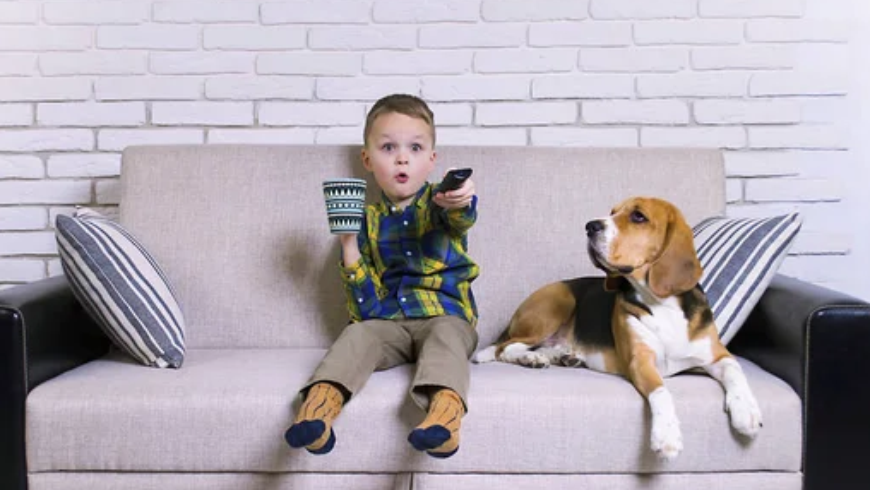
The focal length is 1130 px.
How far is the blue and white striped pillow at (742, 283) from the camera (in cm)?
274.8
